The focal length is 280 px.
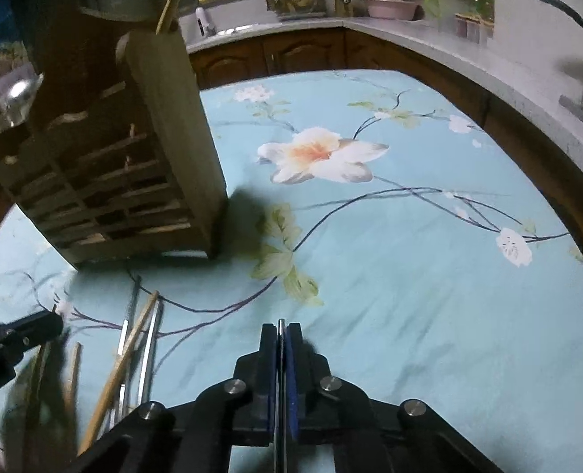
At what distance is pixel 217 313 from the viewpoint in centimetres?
13.3

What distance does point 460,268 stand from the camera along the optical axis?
130mm

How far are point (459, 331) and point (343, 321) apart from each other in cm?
5.9

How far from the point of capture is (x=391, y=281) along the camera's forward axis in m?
0.132

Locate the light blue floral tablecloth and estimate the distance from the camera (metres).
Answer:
[406, 267], 0.136 metres

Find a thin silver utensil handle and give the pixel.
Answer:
(281, 383)

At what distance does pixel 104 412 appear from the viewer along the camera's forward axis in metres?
0.093

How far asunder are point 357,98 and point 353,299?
260 millimetres

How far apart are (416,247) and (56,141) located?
0.654ft

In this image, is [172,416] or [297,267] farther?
[297,267]

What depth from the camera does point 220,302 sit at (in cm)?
13.7

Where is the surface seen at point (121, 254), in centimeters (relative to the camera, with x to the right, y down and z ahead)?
(-11.3, 1.0, 15.8)

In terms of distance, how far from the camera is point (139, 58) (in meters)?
0.082

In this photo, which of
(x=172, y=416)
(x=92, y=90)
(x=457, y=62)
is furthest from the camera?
(x=457, y=62)

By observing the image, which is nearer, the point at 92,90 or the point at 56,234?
the point at 92,90

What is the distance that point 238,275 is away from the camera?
146mm

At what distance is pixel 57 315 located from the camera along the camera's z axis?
13.0 cm

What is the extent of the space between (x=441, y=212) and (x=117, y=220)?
7.78 inches

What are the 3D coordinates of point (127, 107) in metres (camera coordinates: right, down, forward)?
(-0.067, -0.056, 0.091)
